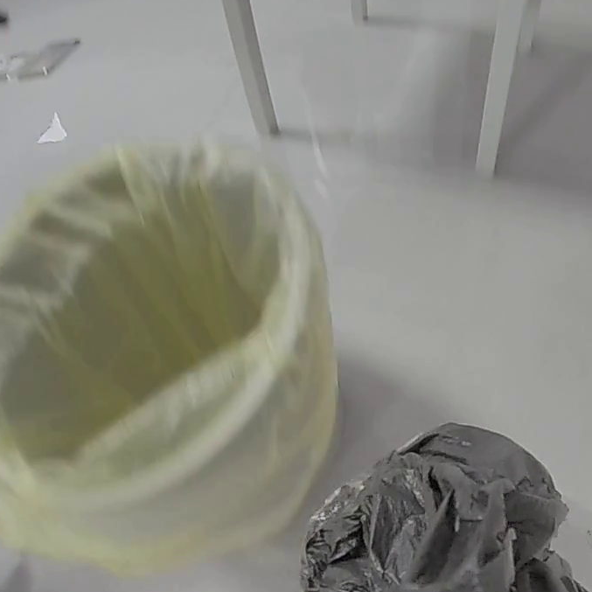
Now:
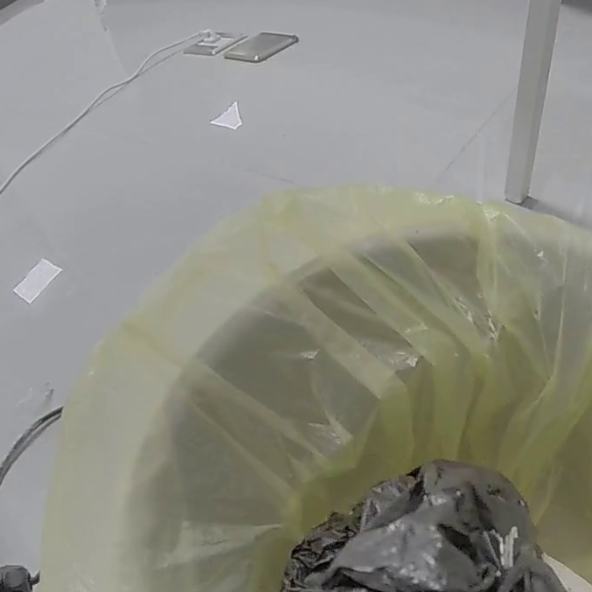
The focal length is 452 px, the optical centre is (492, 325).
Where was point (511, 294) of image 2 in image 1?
[145, 193]
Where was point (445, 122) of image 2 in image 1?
[210, 82]
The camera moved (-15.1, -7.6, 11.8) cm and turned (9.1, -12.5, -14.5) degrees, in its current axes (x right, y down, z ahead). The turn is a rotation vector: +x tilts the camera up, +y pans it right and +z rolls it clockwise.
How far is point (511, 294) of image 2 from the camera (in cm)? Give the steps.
Same point in image 1: (145, 193)
Lens distortion: too large to triangulate
Depth by eye ~ 18.0 cm
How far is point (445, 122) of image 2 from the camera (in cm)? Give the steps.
Same point in image 1: (210, 82)
Lens distortion: too large to triangulate
Depth by eye ~ 67.2 cm
